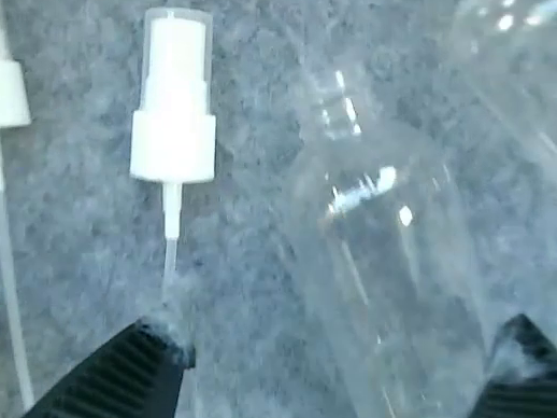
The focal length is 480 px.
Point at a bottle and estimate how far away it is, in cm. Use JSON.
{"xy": [381, 267], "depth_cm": 14.7}
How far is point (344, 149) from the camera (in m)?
0.137
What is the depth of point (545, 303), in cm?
14.5
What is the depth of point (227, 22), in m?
0.130
